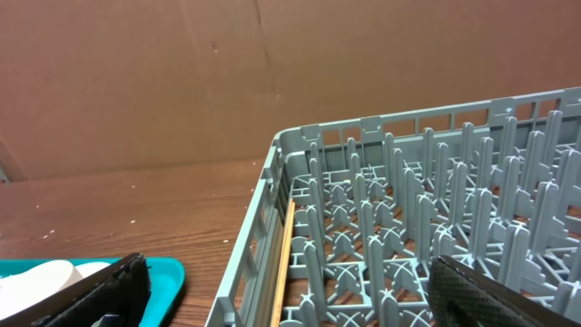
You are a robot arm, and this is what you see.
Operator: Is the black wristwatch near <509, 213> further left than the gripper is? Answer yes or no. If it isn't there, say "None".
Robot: None
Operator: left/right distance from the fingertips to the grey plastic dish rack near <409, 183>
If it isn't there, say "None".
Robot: right 14.5 cm
